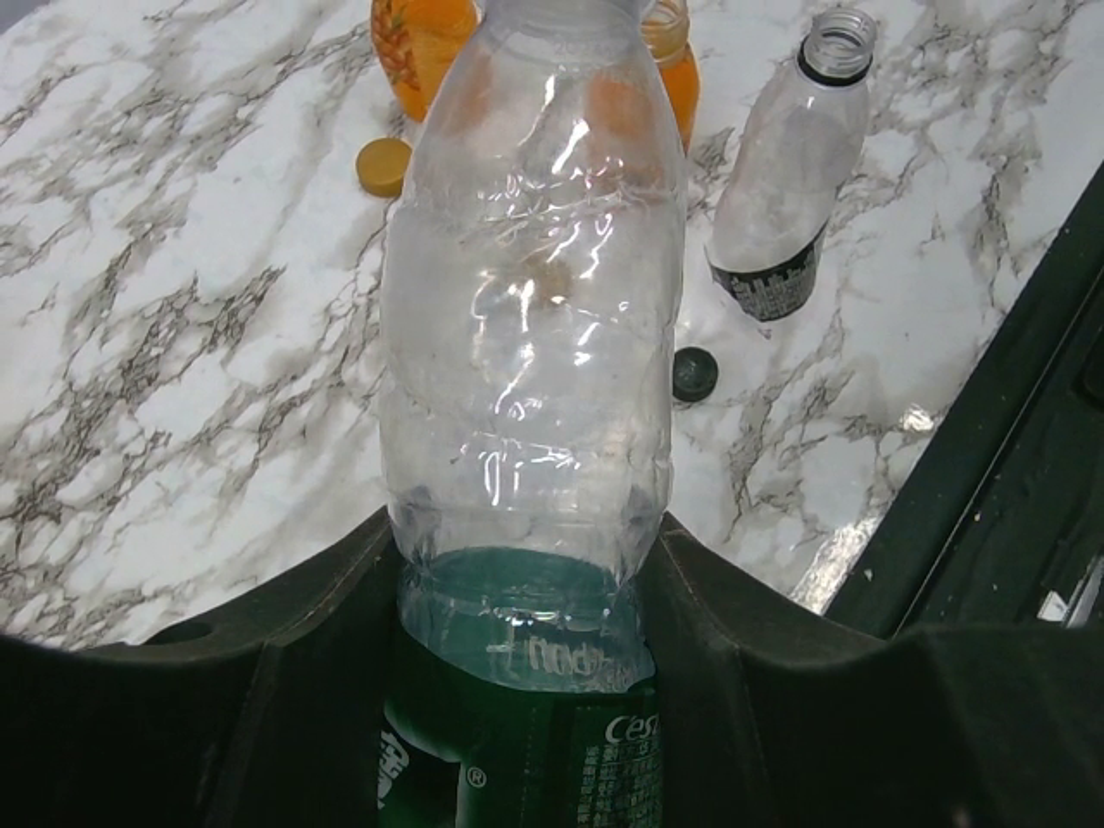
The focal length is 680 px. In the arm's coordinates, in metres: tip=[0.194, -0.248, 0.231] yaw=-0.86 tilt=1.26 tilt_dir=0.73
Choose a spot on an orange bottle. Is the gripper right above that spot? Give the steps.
Orange bottle: pixel (420, 35)
Spot straight below the gripper: (527, 507)
Gap right in the image ≈ -0.081 m
Gap up in the image ≈ 0.322 m
Image right, in the arm's axes = (cos(yaw), sin(yaw)) = (cos(-0.86), sin(-0.86)) = (0.652, -0.758)
Image up, in the arm's axes = (-sin(yaw), cos(yaw)) = (0.758, 0.652)
Move = gap right × image right + gap up × image up = -0.081 × (0.652, -0.758) + 0.322 × (0.758, 0.652) = (0.191, 0.271) m
Goal = tip + move = (0.194, -0.248) + (0.191, 0.271) = (0.385, 0.023) m
Length of the move = √(0.191² + 0.271²) = 0.332 m
Lined up (within 0.02 m)? 0.332 ≥ 0.02, so no
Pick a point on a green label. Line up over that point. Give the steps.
Green label: pixel (476, 754)
Spot straight below the gripper: (527, 507)
Gap right in the image ≈ -0.003 m
Gap up in the image ≈ -0.046 m
Image right, in the arm's axes = (cos(yaw), sin(yaw)) = (cos(-0.86), sin(-0.86)) = (0.652, -0.758)
Image up, in the arm's axes = (-sin(yaw), cos(yaw)) = (0.758, 0.652)
Move = gap right × image right + gap up × image up = -0.003 × (0.652, -0.758) + (-0.046) × (0.758, 0.652) = (-0.037, -0.028) m
Goal = tip + move = (0.194, -0.248) + (-0.037, -0.028) = (0.157, -0.276) m
Length of the move = √((-0.037)² + (-0.028)²) = 0.046 m
Lined up before the move (within 0.02 m)? 0.046 ≥ 0.02, so no
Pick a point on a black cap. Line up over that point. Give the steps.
Black cap: pixel (696, 366)
Spot straight below the gripper: (527, 507)
Gap right in the image ≈ 0.075 m
Gap up in the image ≈ 0.132 m
Image right, in the arm's axes = (cos(yaw), sin(yaw)) = (cos(-0.86), sin(-0.86)) = (0.652, -0.758)
Image up, in the arm's axes = (-sin(yaw), cos(yaw)) = (0.758, 0.652)
Move = gap right × image right + gap up × image up = 0.075 × (0.652, -0.758) + 0.132 × (0.758, 0.652) = (0.149, 0.029) m
Goal = tip + move = (0.194, -0.248) + (0.149, 0.029) = (0.343, -0.219) m
Length of the move = √(0.149² + 0.029²) = 0.152 m
Lined up before the move (within 0.02 m)? 0.152 ≥ 0.02, so no
